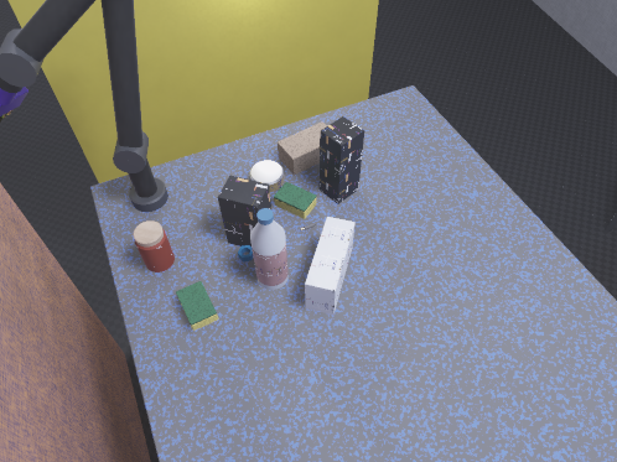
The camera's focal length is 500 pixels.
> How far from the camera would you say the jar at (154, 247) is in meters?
1.029
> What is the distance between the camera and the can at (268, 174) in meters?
1.235
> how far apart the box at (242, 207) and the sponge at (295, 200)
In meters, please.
0.192
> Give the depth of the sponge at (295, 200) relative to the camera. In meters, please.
1.184
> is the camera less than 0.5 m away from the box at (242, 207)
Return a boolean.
False
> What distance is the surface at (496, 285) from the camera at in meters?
1.075
